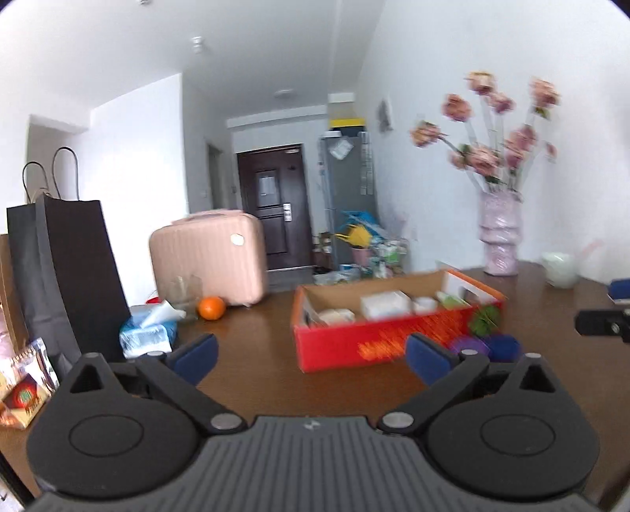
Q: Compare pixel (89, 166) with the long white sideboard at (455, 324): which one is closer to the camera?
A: I can't answer that: there isn't a long white sideboard in the photo.
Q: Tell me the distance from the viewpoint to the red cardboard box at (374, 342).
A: 0.39 metres
